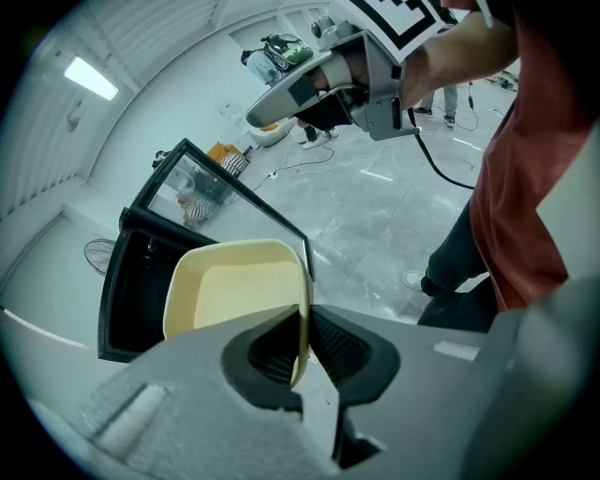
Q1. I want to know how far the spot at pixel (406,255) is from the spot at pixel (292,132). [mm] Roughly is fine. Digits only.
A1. 2192

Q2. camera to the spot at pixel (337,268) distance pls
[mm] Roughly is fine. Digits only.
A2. 996

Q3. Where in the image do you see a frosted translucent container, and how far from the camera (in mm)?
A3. Frosted translucent container not found.

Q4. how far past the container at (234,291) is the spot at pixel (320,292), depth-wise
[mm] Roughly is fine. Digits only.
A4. 849

